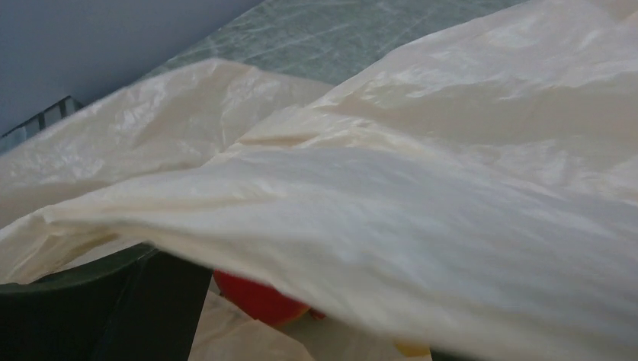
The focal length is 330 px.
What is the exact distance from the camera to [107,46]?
1.348ft

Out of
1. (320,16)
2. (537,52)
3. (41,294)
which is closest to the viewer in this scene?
(41,294)

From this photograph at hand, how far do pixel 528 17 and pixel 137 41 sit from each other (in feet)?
1.443

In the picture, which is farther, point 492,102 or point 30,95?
point 30,95

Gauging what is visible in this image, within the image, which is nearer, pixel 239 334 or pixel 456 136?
pixel 239 334

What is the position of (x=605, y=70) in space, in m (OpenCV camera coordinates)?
(0.204, -0.078, 0.228)

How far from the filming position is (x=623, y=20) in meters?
0.259

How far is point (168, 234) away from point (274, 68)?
28.5cm

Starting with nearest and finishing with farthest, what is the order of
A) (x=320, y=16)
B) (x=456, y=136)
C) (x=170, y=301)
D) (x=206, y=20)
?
(x=170, y=301), (x=456, y=136), (x=320, y=16), (x=206, y=20)

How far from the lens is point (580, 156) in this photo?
209 mm

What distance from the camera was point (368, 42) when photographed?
1.122ft

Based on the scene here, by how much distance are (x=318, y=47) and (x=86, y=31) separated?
0.277m

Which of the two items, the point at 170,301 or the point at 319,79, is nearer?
the point at 170,301

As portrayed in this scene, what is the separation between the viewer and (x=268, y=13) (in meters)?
0.416

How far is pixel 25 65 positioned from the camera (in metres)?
0.385

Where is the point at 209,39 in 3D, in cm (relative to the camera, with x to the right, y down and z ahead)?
(-13.9, -18.1, 42.1)

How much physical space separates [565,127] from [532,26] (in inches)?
4.17

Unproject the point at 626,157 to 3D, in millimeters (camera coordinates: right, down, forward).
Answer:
(200, -15, 209)

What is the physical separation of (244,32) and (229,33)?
0.072 feet

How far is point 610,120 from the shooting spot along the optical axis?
0.218 metres

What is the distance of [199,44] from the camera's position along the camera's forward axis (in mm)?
422

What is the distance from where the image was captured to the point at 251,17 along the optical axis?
16.60 inches

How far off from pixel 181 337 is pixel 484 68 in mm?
248
